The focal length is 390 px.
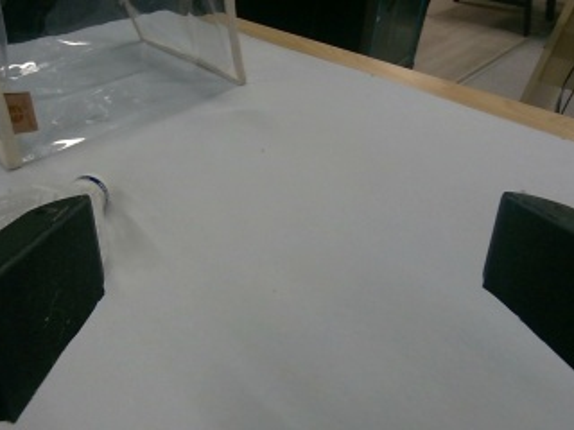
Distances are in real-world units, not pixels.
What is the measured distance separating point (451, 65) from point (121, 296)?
8.417 feet

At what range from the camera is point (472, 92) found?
0.477m

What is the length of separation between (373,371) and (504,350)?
70 millimetres

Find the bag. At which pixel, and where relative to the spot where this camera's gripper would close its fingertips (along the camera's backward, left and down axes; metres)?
(65, 79), offset (-0.314, 0.254, -0.161)

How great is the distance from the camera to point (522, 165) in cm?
33.2

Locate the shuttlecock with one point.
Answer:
(78,190)

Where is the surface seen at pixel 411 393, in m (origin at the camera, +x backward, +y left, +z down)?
(-0.186, -0.058, 0.084)

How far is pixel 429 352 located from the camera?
7.96 inches

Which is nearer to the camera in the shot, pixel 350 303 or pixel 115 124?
pixel 350 303

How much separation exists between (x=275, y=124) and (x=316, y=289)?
19.3 centimetres

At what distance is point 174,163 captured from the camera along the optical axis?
1.036ft

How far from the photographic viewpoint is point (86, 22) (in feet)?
1.801

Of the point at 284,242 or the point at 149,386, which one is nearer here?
the point at 149,386

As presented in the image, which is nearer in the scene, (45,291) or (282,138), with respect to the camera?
(45,291)

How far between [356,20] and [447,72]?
3.213 ft

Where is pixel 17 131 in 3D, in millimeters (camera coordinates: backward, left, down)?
(-290, 210, -65)

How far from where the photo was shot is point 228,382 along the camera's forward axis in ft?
0.607

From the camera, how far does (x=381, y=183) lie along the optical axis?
306 millimetres

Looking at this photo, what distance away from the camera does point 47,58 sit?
1.549 feet
